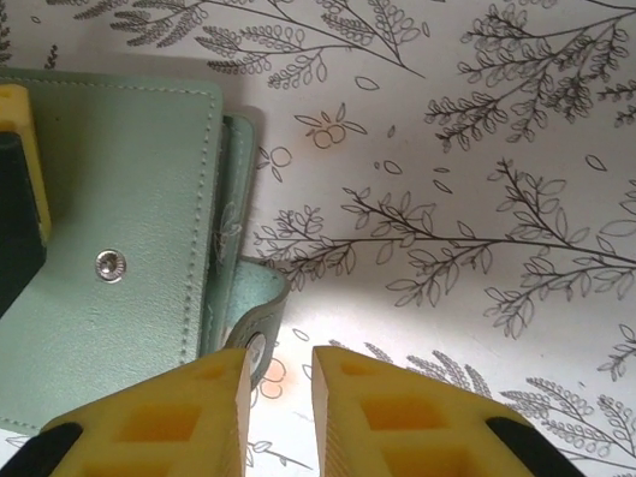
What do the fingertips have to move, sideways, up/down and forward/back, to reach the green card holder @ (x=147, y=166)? 3.5 cm to the left, 2.5 cm up, 4.6 cm forward.
